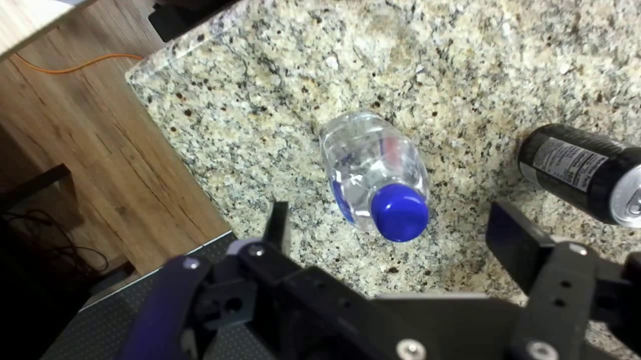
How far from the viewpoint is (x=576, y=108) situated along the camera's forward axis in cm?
37.8

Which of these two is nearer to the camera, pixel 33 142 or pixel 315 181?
pixel 315 181

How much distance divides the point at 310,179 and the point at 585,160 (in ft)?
0.794

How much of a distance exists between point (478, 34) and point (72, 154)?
1.287 metres

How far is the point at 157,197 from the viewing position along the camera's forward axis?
1.277 meters

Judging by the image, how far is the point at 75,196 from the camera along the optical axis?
125.1 centimetres

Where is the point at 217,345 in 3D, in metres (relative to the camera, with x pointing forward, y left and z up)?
(1.492, 0.428, -0.668)

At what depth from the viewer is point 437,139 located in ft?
1.239

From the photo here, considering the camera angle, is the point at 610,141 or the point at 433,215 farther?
the point at 433,215

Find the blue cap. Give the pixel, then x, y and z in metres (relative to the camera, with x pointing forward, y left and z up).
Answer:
(399, 212), at (0.200, -0.042, -0.017)

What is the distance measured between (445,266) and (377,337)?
15.34 inches

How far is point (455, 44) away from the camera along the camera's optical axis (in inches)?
13.64

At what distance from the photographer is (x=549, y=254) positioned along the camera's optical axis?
121mm

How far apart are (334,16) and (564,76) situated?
0.237m

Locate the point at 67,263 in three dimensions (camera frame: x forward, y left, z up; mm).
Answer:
(1330, 922, -298)

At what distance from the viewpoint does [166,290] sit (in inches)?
3.79

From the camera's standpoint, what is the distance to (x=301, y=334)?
10.1 cm

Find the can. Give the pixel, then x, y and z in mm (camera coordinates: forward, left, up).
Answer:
(571, 170), at (310, -209, 9)

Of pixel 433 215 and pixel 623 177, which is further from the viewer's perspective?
pixel 433 215
